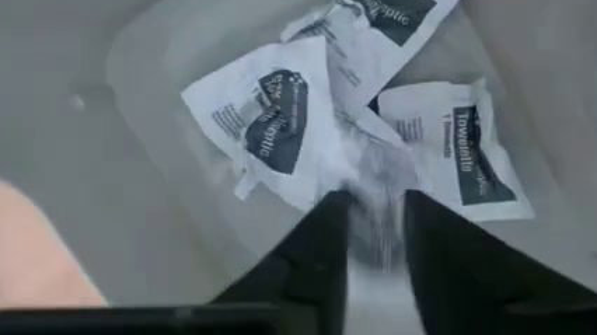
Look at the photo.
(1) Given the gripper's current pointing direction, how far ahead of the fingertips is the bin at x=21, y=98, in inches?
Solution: 0.8 in.
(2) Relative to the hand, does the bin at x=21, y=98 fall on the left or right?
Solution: Left.
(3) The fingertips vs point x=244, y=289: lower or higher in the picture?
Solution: Higher.
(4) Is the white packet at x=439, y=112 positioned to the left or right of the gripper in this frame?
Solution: Right.
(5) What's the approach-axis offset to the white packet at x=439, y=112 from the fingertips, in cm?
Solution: 4.7 cm.
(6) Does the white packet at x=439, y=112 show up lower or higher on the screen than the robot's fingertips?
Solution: Higher.
